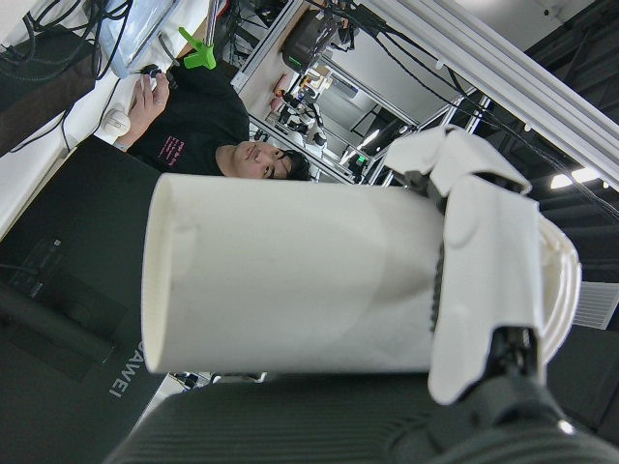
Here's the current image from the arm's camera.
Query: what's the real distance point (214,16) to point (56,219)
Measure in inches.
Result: About 24.1 in.
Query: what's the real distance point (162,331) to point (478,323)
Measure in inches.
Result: About 2.6 in.
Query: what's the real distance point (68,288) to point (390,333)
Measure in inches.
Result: About 26.5 in.
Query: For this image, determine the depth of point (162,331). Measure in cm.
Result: About 10.1 cm.
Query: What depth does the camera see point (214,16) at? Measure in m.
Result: About 1.032 m.
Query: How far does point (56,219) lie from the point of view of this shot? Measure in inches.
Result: About 27.2 in.
